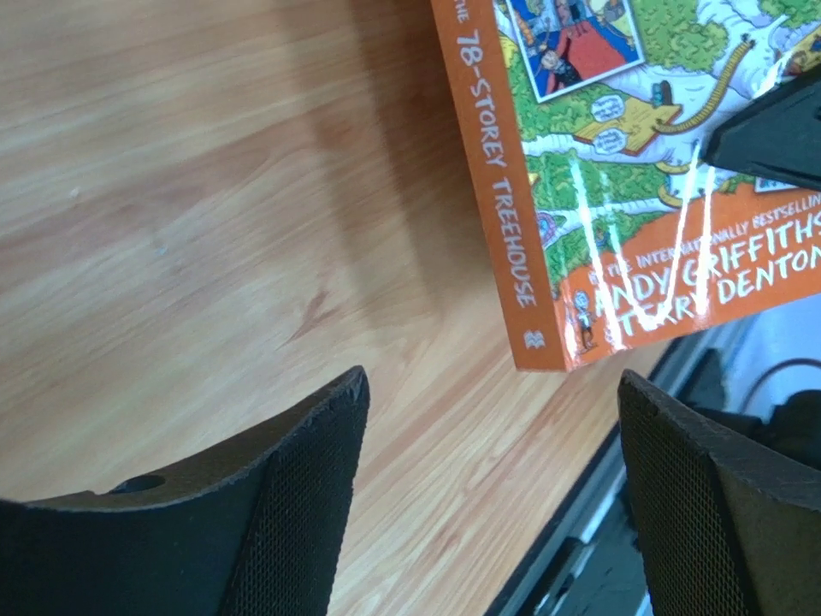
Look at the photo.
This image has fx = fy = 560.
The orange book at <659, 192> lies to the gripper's right.
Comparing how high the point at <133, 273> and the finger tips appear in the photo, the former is higher.
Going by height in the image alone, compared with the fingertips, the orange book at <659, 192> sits higher.
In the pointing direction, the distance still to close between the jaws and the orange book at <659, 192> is 8 centimeters.
